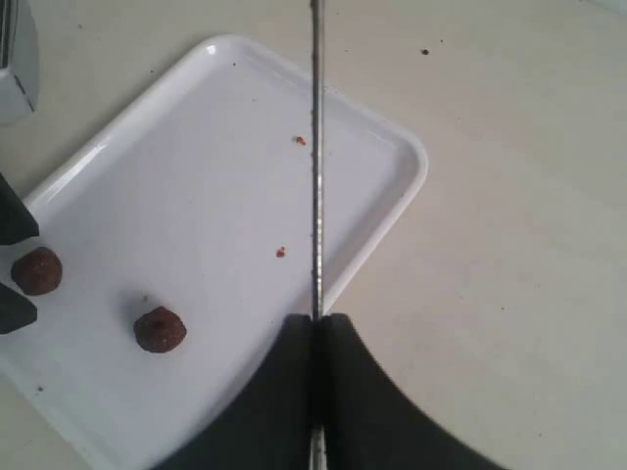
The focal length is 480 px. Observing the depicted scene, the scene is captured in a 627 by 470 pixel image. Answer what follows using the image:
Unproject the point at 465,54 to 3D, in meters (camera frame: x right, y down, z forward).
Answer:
(0.109, -0.114, 0.345)

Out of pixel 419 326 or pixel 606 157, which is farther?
pixel 606 157

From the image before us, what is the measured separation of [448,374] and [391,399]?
0.200 meters

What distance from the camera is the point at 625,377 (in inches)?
10.13

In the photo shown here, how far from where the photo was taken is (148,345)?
0.262m

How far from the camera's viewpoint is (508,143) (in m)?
0.314

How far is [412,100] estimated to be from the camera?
1.088 feet

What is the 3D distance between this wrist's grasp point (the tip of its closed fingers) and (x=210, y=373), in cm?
16.8

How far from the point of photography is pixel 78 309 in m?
0.285

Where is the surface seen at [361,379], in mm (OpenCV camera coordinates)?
(9, 29, 86)

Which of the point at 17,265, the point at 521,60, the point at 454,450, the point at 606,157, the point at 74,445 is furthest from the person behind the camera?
the point at 521,60

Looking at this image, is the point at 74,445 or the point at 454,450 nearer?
the point at 454,450

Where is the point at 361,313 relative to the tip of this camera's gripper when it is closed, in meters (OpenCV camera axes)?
(0.027, 0.023, 0.157)

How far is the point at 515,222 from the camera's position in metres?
0.293

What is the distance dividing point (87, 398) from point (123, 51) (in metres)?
0.240

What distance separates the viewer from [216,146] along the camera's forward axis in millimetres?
324

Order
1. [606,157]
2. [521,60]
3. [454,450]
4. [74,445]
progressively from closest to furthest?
[454,450]
[74,445]
[606,157]
[521,60]

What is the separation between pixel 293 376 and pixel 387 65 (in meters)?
0.297

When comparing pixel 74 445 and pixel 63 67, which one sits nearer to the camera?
pixel 74 445

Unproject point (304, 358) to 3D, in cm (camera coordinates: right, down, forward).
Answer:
(-0.1, 2.8, 9.3)

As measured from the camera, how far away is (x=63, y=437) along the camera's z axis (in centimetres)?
25.6

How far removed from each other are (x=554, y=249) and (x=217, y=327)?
0.201 m

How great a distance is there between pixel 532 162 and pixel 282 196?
0.160 metres

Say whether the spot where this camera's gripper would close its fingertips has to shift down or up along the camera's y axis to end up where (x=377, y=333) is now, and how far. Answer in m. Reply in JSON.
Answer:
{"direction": "down", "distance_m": 0.033}

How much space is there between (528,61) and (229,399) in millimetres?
295

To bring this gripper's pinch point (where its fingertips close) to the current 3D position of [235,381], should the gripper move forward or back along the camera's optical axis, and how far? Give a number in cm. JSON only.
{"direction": "forward", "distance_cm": 14.6}

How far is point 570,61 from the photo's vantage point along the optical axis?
0.337 meters
